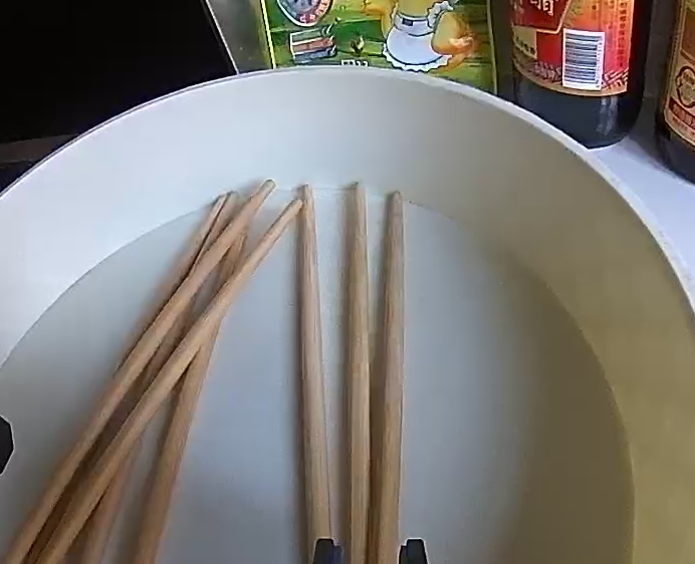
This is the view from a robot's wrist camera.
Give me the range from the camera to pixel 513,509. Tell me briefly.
Roughly 164 millimetres from the viewpoint.
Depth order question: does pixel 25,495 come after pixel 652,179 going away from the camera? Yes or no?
no
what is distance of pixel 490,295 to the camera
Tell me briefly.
Its depth is about 209 millimetres.
